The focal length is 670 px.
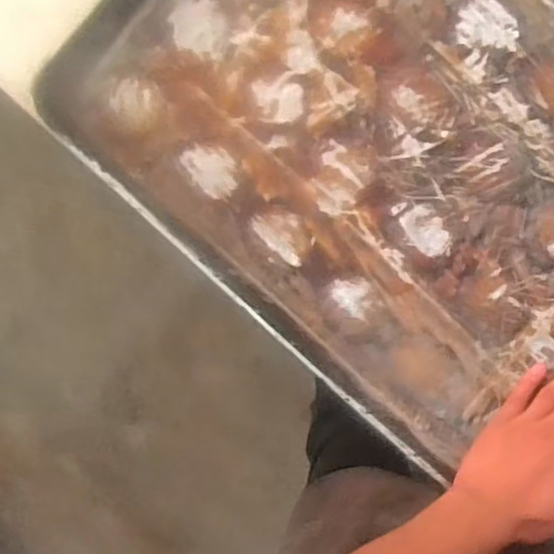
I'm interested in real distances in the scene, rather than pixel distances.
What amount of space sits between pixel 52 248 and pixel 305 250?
40.19 inches

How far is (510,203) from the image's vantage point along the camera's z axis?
0.606m

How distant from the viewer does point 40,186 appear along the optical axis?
5.049 feet

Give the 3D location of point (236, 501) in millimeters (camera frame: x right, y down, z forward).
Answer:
(-86, 509, 1516)

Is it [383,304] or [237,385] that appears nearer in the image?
[383,304]

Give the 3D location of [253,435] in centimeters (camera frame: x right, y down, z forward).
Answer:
(-4.6, 35.7, 150.6)

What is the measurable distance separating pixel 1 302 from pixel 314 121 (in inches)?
45.16

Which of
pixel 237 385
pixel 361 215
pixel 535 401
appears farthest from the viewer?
pixel 237 385

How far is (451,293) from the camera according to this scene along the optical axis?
612 millimetres

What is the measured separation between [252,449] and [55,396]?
451mm

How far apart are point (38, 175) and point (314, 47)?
1.034 metres

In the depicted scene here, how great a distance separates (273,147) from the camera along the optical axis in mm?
655

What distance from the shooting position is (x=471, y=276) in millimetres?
610

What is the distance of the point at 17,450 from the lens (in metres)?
1.582

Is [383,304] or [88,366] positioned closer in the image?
[383,304]

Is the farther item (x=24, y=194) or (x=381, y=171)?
(x=24, y=194)

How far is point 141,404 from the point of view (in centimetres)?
153.4

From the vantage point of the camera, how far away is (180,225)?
666 millimetres

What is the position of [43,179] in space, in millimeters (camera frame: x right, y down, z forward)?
(-475, -198, 1536)

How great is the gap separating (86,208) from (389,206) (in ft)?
3.349

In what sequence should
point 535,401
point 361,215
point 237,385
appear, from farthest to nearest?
point 237,385 > point 361,215 > point 535,401

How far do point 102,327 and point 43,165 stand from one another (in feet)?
1.168

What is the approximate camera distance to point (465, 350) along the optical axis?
605mm
